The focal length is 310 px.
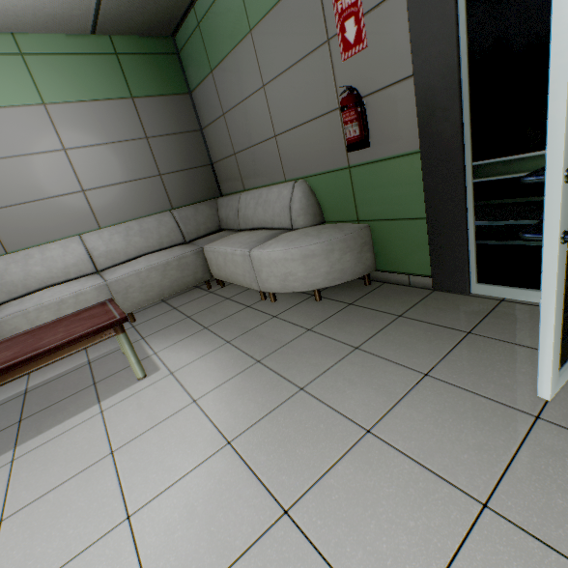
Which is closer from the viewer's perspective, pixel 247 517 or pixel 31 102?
pixel 247 517

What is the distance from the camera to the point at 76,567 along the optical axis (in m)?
1.20

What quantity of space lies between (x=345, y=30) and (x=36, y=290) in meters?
4.09

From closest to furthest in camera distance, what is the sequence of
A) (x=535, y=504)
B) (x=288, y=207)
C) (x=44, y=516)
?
(x=535, y=504)
(x=44, y=516)
(x=288, y=207)

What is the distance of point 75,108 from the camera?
3846mm

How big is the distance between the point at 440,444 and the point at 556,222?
3.19 feet

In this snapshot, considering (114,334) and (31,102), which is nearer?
(114,334)

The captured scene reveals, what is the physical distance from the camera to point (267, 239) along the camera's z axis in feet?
10.8

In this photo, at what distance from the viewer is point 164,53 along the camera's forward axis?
4321mm

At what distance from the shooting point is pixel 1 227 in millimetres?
3597

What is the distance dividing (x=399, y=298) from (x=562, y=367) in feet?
4.20

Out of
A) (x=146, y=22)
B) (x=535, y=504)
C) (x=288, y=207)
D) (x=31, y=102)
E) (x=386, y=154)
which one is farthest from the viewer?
(x=146, y=22)

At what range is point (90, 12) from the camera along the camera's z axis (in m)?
3.40

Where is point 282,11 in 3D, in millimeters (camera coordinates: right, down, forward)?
(-9, -2435, 2777)

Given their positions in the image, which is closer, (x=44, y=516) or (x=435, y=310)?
(x=44, y=516)

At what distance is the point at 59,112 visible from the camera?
3.76 meters

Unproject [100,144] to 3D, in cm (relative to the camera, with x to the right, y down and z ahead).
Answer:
(-235, -179, 404)

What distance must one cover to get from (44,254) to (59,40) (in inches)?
98.6

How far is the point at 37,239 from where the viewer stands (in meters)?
3.79

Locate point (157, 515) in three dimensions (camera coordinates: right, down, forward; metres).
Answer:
(-0.53, 0.98, 1.32)

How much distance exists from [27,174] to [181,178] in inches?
70.2

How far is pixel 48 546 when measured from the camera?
132cm

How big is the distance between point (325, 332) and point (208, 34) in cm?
384
